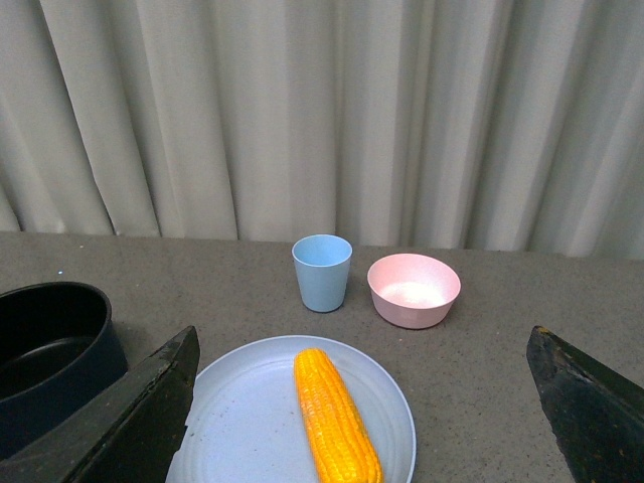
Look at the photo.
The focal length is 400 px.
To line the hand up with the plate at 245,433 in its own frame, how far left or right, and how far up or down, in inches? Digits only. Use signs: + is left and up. +3, -11
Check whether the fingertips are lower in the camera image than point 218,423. no
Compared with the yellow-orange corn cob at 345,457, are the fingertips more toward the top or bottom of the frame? top
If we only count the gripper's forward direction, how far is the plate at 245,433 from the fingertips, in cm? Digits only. 16
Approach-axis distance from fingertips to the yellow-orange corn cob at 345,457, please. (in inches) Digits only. 4
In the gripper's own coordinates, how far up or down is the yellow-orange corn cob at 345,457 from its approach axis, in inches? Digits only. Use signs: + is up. -9
